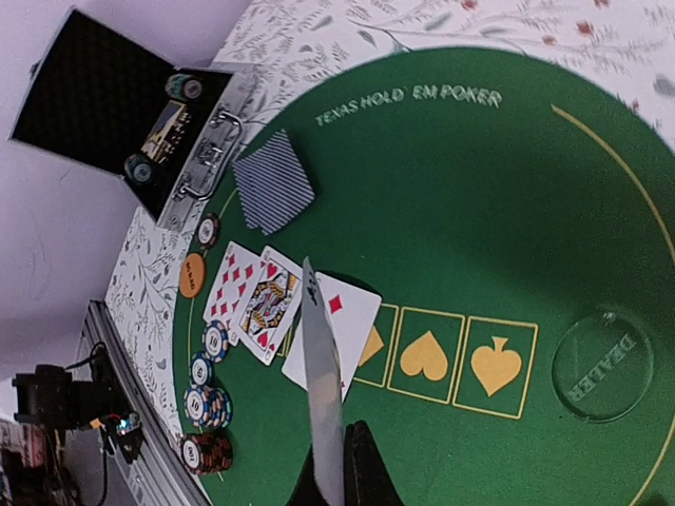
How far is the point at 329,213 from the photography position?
281 millimetres

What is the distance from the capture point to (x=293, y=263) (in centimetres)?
29.0

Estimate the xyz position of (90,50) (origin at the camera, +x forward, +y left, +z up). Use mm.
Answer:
(366, 351, 284)

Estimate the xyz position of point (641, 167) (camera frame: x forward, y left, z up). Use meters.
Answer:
(0.158, -0.181, 0.051)

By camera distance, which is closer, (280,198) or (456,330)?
(456,330)

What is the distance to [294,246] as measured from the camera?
11.57 inches

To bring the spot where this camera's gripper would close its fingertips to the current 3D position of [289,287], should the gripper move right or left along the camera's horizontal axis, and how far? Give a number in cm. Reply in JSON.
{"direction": "left", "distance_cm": 4.1}

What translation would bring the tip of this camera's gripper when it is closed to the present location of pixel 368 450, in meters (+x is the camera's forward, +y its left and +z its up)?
(-0.019, -0.005, 0.006)

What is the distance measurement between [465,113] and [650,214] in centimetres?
14.3

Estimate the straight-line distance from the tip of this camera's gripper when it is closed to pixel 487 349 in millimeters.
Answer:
131

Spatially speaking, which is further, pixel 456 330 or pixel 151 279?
pixel 151 279

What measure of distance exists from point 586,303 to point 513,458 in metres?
0.098

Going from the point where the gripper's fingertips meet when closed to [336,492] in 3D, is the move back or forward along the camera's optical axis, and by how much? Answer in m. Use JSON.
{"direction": "back", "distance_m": 0.031}

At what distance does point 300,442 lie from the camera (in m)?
0.249

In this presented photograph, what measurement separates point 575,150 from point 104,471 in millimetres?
723

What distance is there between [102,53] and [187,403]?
1.571 feet

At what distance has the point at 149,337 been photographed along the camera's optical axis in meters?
0.407

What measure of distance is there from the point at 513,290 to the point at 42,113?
57.8 centimetres

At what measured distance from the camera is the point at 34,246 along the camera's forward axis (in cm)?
45.2

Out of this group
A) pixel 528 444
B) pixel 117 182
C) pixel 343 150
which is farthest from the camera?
pixel 117 182

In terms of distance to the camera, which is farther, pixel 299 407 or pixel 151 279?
pixel 151 279

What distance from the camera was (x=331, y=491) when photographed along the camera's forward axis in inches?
2.43

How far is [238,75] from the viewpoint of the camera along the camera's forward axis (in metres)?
0.370

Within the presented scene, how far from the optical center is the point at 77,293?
541mm

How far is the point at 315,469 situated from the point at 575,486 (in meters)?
0.179

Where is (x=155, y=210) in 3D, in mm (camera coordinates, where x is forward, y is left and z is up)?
(407, 229, 52)

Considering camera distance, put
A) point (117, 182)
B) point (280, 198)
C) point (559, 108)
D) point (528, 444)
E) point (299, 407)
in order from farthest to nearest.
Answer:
1. point (117, 182)
2. point (280, 198)
3. point (299, 407)
4. point (559, 108)
5. point (528, 444)
